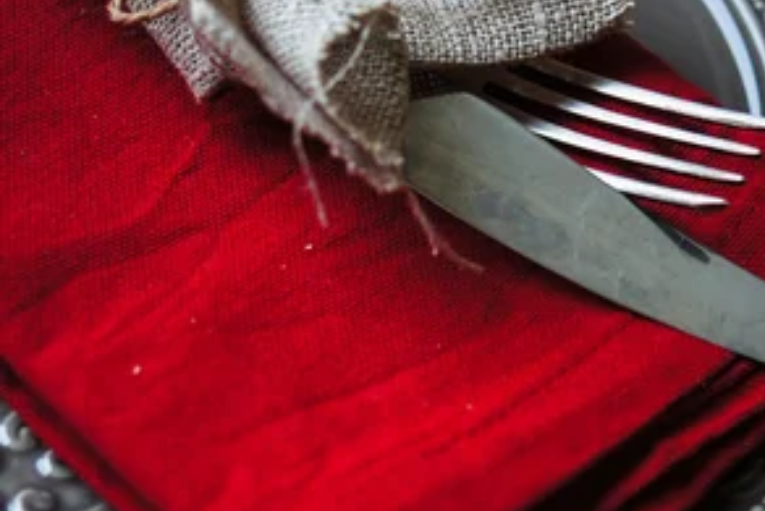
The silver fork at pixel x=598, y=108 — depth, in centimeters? 59.2 centimeters
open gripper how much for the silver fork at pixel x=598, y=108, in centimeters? 2.1 centimeters
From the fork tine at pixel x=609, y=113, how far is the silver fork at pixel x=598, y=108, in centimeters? 0.3 centimeters
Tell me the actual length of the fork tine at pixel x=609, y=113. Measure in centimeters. 5.6 centimeters
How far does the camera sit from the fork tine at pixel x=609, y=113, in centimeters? 59.0 centimeters
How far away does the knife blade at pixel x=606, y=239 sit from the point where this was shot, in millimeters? 568 millimeters
